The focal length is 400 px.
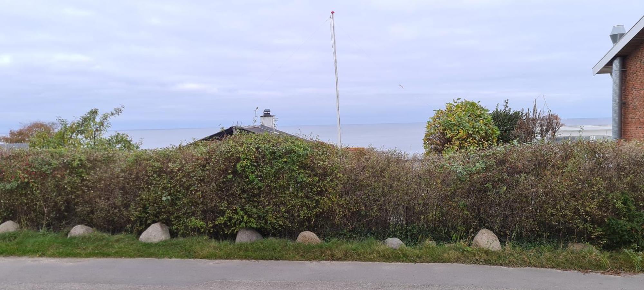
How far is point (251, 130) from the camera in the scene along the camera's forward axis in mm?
9109

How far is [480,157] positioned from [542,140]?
115 centimetres

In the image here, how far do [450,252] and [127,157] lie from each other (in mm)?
5331

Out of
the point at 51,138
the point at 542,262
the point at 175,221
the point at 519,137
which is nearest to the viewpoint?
the point at 542,262

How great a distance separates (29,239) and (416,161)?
20.5 feet

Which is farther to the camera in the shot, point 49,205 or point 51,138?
point 51,138

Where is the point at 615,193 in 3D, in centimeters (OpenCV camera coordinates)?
(412, 69, 565)

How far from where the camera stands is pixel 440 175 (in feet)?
20.2

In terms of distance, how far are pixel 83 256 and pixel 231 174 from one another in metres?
2.37

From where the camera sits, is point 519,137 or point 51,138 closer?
point 51,138

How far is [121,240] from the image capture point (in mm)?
6301

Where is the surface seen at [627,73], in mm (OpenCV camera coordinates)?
(10791, -2512, 14203)

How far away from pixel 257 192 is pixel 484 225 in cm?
349

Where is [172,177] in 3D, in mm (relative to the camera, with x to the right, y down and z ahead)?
(-2327, 502, 6273)

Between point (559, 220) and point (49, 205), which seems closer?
point (559, 220)

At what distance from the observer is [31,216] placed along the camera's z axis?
702 centimetres

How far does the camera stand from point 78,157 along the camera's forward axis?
6781 mm

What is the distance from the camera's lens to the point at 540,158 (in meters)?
5.99

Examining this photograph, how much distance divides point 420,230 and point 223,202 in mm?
3106

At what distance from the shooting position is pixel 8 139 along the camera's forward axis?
29.9 m

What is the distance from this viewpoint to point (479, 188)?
6027 millimetres

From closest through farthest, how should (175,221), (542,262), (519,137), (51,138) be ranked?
(542,262) < (175,221) < (51,138) < (519,137)

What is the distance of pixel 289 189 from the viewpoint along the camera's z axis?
6051mm
